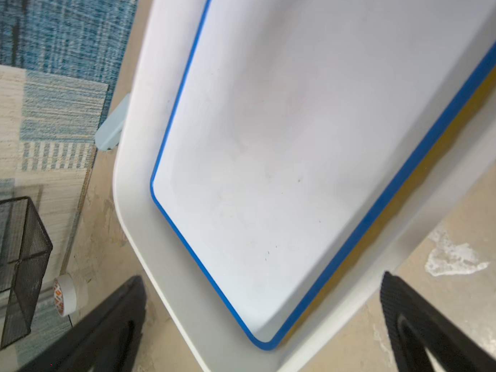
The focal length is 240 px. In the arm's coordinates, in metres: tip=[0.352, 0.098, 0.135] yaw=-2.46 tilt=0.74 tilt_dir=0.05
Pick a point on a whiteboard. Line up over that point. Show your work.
Whiteboard: at (316, 129)
Going straight down, the gripper lands at: (349, 225)
Offset right in the image: about -0.026 m
Offset up in the image: about 0.065 m
Image right, in the arm's axes = (cos(yaw), sin(yaw)) = (cos(-2.46), sin(-2.46)) = (-0.777, -0.630)
Image up, in the arm's axes = (-sin(yaw), cos(yaw)) = (0.630, -0.777)
Move = offset right * image right + offset up * image up = -0.026 * (-0.777, -0.630) + 0.065 * (0.630, -0.777) = (0.061, -0.034) m
New position = tip + move = (0.352, 0.098) + (0.061, -0.034) = (0.413, 0.064) m
Distance to move = sqrt(0.061^2 + (-0.034)^2) = 0.070 m
Already lined up (within 0.02 m)? 0.070 >= 0.02, so no
